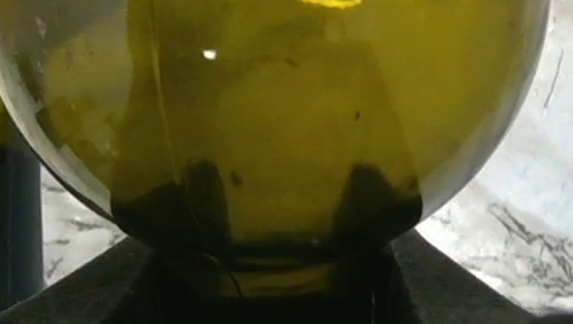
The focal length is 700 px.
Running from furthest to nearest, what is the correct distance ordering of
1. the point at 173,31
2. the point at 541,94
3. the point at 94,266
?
the point at 541,94 > the point at 94,266 > the point at 173,31

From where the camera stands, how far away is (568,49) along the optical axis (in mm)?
238

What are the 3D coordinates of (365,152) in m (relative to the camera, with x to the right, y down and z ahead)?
(0.010, -0.001, 0.087)

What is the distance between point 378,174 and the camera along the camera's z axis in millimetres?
90

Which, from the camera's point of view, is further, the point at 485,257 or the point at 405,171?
the point at 485,257

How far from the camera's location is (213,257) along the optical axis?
95mm

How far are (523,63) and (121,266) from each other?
6.4 centimetres

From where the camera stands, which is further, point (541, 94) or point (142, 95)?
point (541, 94)

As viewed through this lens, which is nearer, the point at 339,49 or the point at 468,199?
the point at 339,49

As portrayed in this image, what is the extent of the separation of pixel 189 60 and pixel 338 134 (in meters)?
0.020

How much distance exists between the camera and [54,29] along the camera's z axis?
0.085 m

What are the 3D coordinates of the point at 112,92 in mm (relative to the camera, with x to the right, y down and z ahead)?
(-21, -8, 84)

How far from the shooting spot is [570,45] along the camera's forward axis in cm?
23.8

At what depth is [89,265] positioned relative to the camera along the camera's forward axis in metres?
0.100

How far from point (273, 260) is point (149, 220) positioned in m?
0.017

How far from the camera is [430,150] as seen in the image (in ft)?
0.302

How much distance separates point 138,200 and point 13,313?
0.064 ft

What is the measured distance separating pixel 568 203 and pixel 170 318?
188 mm

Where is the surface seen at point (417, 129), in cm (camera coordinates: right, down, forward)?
(1.7, -0.4, 8.9)

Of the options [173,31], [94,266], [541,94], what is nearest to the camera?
[173,31]

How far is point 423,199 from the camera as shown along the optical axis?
9.8cm

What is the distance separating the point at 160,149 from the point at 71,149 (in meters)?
0.014

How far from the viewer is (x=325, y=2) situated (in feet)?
0.256
